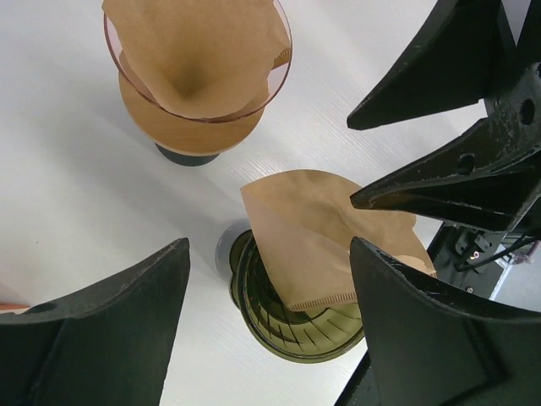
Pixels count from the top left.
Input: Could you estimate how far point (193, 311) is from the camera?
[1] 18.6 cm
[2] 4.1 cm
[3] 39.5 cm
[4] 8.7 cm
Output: [3] 39.5 cm
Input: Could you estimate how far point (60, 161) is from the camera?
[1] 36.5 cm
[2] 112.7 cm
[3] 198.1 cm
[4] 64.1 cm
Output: [1] 36.5 cm
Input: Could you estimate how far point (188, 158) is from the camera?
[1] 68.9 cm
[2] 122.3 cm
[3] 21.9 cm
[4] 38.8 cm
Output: [4] 38.8 cm
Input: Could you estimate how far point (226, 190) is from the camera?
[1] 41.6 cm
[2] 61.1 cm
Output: [1] 41.6 cm
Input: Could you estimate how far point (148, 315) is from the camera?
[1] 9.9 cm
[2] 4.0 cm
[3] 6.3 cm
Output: [1] 9.9 cm
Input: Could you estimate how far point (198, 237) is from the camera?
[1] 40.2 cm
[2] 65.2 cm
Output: [1] 40.2 cm
